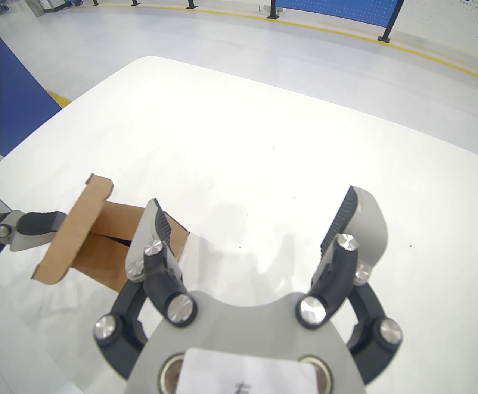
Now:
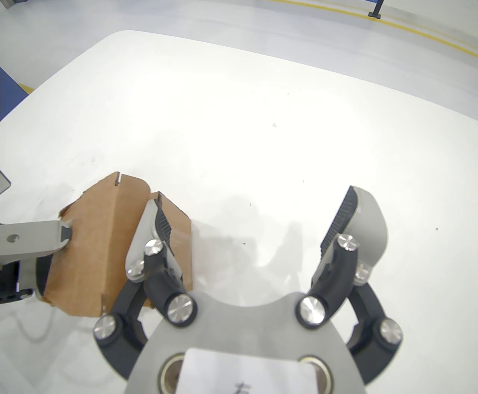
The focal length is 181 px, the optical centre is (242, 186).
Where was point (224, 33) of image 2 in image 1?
[238, 55]
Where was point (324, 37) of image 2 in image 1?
[333, 60]
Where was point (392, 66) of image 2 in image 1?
[400, 89]
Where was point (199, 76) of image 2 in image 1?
[212, 102]
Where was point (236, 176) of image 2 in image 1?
[239, 192]
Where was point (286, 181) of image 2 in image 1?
[282, 199]
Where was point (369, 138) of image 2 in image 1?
[360, 163]
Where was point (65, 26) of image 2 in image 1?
[91, 41]
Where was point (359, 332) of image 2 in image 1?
on the gripper
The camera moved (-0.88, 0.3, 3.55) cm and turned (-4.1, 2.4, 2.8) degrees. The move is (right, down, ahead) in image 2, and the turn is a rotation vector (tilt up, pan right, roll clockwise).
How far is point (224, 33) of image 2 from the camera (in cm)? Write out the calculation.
In image 1: (238, 55)
Lens distortion: too large to triangulate
Depth by eye ~ 176.4 cm
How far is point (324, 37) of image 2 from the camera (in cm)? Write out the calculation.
In image 1: (333, 60)
Lens distortion: too large to triangulate
Depth by eye ~ 169.0 cm
